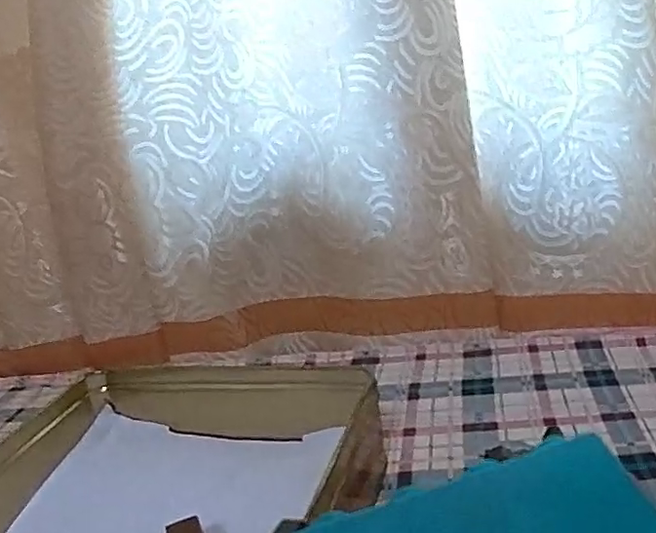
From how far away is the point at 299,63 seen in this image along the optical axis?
0.446 metres

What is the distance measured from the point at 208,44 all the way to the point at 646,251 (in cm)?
37.8

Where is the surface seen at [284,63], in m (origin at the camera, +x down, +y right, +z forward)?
(-0.159, -0.041, 0.453)

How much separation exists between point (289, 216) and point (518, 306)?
7.78 inches

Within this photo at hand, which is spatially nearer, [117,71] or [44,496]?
[44,496]

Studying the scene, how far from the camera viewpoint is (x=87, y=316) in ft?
1.666

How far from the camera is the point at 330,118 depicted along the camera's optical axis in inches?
17.49

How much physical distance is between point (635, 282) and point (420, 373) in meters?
0.187

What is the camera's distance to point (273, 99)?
1.537ft

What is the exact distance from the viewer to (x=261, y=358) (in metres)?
0.488

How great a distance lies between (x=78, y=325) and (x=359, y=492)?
1.200ft

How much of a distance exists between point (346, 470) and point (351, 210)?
255mm

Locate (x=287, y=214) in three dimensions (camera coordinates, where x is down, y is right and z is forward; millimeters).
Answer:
(-42, -34, 487)

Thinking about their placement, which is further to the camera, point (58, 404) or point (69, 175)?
point (69, 175)

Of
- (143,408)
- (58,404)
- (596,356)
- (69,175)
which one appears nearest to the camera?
(58,404)

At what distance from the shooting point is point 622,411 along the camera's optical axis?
0.316 meters

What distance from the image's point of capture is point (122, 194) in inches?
18.22

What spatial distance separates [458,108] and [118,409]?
30.5 centimetres

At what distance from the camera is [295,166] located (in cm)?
47.5

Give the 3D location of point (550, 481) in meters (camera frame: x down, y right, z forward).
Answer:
(0.038, 0.039, 0.096)

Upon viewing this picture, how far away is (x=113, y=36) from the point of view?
418 millimetres

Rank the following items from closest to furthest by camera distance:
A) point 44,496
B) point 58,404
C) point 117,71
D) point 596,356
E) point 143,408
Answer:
point 44,496, point 58,404, point 143,408, point 596,356, point 117,71

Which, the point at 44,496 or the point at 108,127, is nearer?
the point at 44,496
